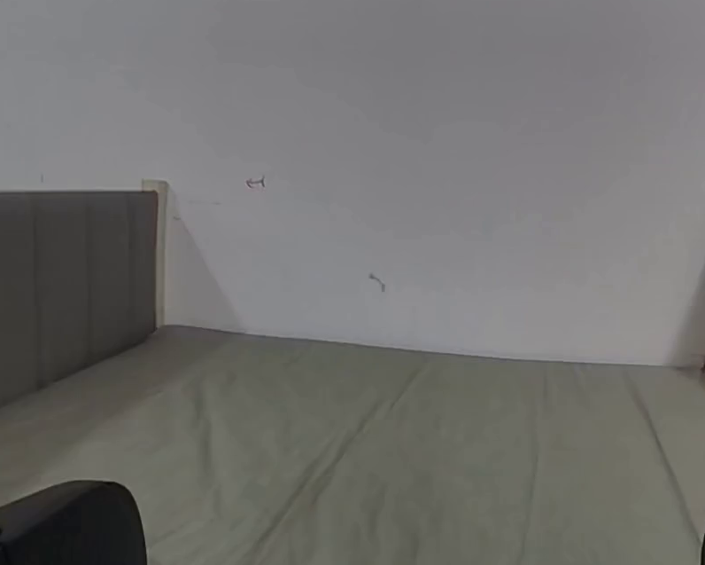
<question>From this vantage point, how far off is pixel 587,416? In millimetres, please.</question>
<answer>Roughly 858 mm from the viewpoint.</answer>
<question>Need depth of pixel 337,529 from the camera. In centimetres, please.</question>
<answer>Roughly 53.9 cm.</answer>
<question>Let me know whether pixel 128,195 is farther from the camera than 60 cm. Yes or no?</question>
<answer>Yes</answer>
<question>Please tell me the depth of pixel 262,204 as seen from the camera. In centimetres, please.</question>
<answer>That's 127.0 cm.</answer>
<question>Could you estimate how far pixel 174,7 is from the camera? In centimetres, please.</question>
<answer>Roughly 122.5 cm from the viewpoint.</answer>
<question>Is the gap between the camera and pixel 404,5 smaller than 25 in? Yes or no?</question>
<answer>No</answer>
